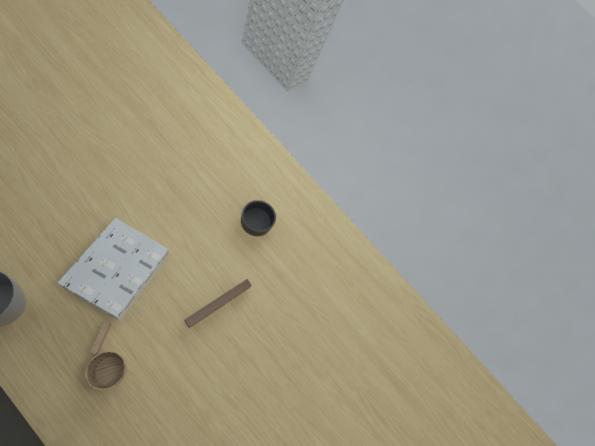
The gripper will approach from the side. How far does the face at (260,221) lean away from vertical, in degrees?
90 deg.

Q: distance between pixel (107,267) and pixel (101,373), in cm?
19cm.

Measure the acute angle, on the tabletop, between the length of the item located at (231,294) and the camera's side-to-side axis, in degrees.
37 deg.

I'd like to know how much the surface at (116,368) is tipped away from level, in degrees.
0 deg.

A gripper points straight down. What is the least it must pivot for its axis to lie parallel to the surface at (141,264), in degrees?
90 deg.

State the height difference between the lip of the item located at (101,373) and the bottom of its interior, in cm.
5cm.

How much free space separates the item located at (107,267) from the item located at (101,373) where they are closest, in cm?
6cm.

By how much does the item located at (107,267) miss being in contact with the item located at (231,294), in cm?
10cm.

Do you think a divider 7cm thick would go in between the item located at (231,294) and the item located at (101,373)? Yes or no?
Yes.

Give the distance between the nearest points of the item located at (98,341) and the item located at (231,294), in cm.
13cm.

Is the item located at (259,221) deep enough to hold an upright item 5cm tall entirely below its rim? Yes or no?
No.

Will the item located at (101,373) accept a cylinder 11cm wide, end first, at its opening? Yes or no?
No.

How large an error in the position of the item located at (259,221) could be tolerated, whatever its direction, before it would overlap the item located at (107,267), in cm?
17cm.

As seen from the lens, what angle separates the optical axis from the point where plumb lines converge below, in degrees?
29 deg.

